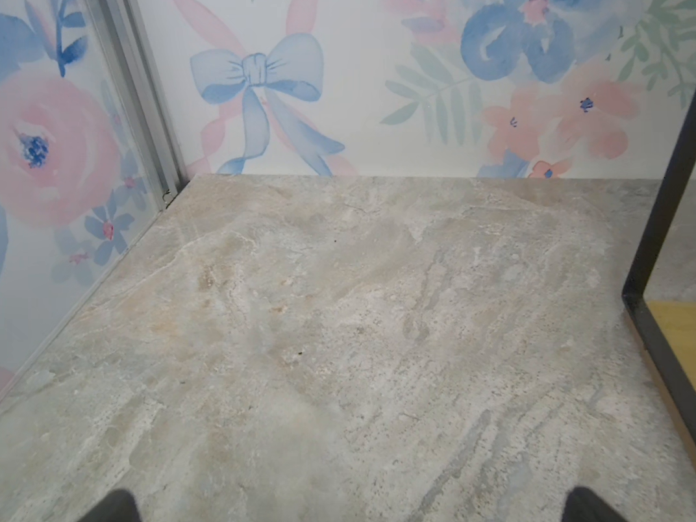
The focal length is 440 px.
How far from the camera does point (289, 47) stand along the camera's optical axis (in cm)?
43.6

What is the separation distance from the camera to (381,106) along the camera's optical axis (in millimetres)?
455

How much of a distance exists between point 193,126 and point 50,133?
15.2 cm

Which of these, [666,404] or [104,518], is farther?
[666,404]

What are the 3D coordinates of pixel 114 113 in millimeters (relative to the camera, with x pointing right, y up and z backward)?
(-241, 143, -453)

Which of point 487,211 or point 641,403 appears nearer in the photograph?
point 641,403

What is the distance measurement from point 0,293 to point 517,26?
0.480 meters

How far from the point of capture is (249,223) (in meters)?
0.411

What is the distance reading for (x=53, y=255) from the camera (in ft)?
1.262

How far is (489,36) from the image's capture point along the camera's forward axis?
0.404 m

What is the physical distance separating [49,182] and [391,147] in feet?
1.064

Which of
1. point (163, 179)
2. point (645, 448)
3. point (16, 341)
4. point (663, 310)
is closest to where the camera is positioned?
point (645, 448)

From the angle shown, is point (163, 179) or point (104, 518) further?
point (163, 179)

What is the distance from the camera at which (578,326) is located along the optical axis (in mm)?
288

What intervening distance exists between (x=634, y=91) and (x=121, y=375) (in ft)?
1.605

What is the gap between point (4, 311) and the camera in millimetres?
341

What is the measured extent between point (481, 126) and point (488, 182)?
0.190ft

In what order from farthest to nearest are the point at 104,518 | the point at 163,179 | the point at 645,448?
the point at 163,179, the point at 645,448, the point at 104,518

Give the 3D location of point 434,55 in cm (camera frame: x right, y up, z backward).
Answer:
(8.3, 18.5, -42.0)

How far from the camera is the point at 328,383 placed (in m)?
0.268

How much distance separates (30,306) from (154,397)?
178mm

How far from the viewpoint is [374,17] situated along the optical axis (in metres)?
0.410

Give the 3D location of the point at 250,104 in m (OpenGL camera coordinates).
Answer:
(-0.106, 0.159, -0.475)
